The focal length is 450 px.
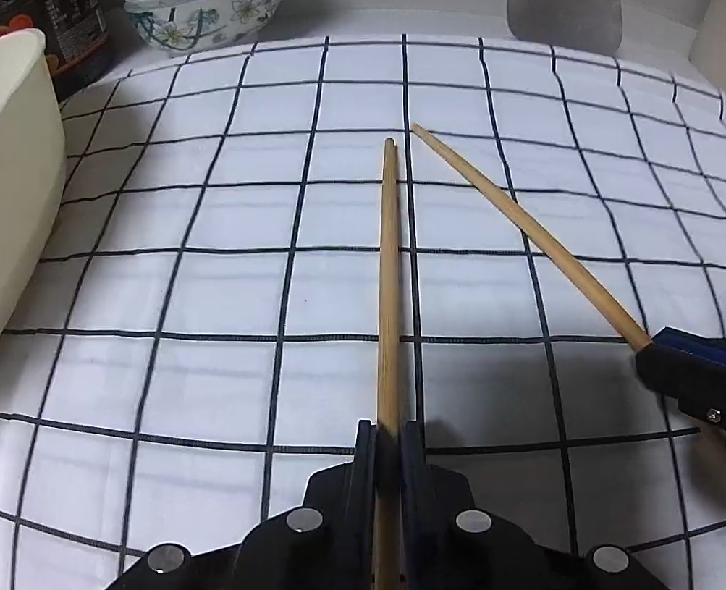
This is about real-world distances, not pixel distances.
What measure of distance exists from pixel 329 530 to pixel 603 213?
0.602 ft

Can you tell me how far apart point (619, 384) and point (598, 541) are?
58 mm

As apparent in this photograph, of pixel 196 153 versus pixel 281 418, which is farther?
pixel 196 153

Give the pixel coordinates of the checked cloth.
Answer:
[171, 288]

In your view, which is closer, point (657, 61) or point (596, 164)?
point (596, 164)

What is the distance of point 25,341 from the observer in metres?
0.151

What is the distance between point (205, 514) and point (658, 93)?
341 mm

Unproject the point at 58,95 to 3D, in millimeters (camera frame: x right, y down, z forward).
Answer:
(-238, -158, 262)

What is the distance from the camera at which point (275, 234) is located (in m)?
0.178

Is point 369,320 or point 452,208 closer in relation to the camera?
point 369,320

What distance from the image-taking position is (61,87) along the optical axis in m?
0.259

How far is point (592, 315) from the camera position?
0.156 m

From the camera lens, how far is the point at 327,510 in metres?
0.081

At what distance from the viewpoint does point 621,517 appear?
0.114 m

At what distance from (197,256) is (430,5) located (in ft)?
0.999

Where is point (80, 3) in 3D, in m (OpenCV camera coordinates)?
(-0.214, -0.222, 0.230)

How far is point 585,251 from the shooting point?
0.173 meters

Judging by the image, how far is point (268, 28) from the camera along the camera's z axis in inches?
12.07
